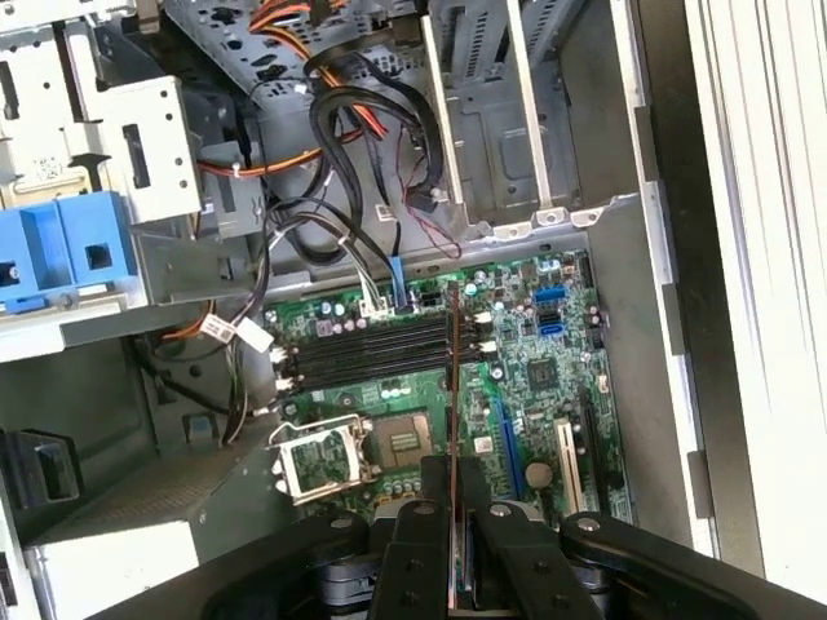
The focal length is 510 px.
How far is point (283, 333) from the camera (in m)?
0.379
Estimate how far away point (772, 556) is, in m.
0.229
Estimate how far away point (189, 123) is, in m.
0.315
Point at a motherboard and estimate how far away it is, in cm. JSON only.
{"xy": [359, 362], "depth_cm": 37.5}
